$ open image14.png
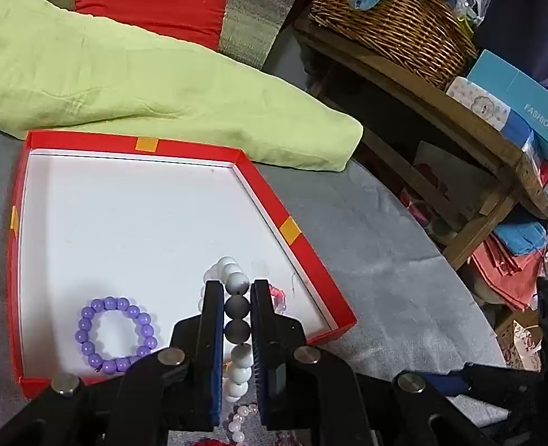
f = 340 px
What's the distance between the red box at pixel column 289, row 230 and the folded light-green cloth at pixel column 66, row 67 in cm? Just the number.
31.8

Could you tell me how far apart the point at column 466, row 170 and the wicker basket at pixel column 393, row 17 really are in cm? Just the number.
45.4

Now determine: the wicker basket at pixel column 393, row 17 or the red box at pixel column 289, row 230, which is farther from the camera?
wicker basket

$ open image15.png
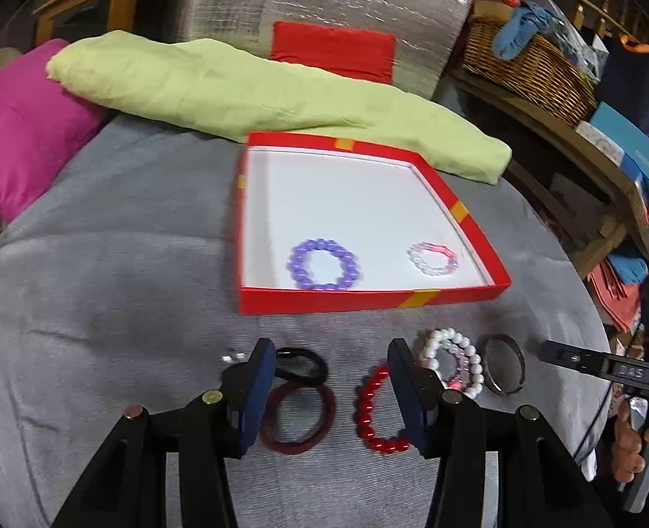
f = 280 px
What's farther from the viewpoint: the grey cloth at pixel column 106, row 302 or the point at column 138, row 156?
point at column 138, row 156

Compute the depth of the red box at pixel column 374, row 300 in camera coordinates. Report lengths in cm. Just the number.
20.1

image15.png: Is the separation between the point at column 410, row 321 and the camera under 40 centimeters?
Yes

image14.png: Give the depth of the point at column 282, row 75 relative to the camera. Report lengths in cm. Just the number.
112.3

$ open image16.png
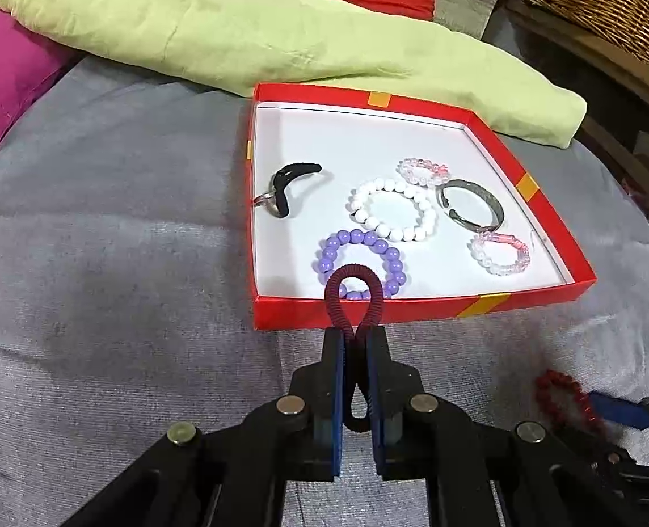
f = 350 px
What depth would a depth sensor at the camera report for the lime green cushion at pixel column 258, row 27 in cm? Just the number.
31.8

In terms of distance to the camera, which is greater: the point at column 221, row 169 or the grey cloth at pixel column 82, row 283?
point at column 221, row 169

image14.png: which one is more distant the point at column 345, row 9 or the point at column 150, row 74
point at column 345, row 9

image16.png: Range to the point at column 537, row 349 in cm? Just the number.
20.5

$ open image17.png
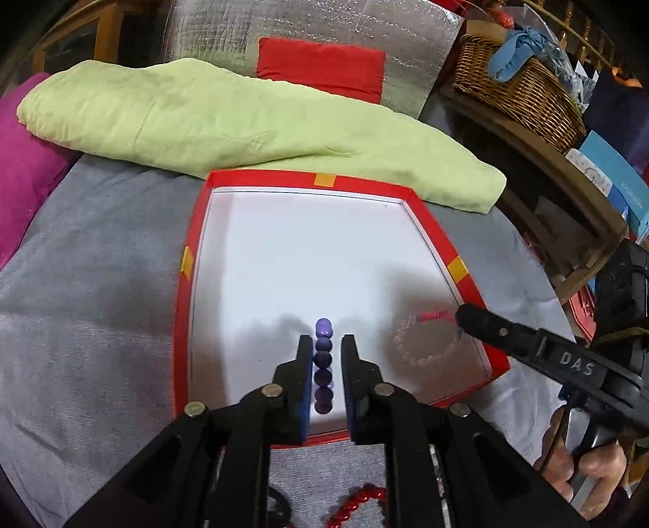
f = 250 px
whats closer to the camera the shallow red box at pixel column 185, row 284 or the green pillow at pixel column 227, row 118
shallow red box

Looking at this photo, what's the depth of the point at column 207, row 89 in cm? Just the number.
25.8

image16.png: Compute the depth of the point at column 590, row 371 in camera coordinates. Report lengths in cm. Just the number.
19.8

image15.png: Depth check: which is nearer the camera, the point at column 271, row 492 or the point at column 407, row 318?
point at column 271, row 492

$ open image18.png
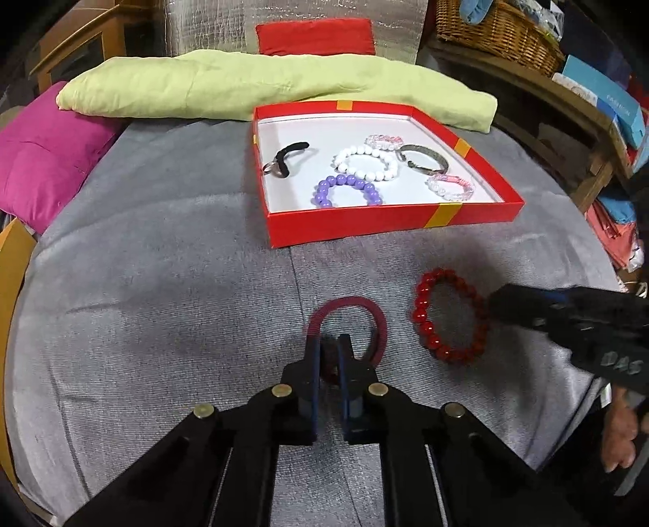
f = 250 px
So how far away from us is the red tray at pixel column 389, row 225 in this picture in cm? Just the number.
18.1

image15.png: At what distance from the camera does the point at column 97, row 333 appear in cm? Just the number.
14.4

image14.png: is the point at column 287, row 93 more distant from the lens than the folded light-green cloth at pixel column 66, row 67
Yes

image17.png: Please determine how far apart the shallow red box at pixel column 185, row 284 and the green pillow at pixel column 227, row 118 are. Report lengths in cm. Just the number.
21.8

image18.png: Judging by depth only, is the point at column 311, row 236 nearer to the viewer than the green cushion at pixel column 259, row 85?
Yes

